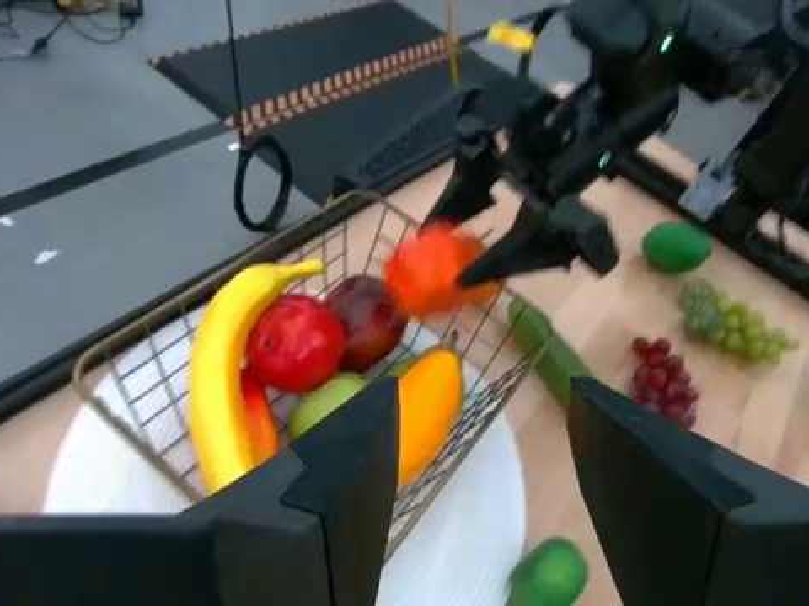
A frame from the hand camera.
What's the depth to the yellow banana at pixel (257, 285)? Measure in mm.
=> 388mm
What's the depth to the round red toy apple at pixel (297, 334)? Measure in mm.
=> 405mm
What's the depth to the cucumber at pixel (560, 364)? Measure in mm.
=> 550mm
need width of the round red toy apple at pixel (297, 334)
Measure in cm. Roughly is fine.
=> 7cm
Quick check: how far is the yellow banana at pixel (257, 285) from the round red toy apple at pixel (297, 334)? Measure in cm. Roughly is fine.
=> 5cm
